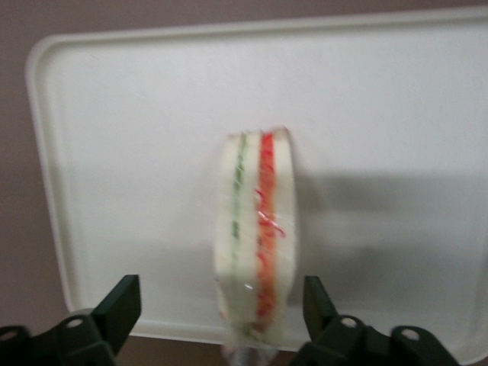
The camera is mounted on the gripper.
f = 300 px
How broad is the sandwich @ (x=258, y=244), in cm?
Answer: 5.0
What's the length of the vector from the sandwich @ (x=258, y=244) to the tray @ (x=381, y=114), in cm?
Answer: 13.4
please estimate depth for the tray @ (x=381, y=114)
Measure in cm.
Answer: 21.6
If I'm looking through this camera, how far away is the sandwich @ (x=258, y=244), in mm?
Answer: 175
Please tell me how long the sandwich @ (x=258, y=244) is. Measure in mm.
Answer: 146
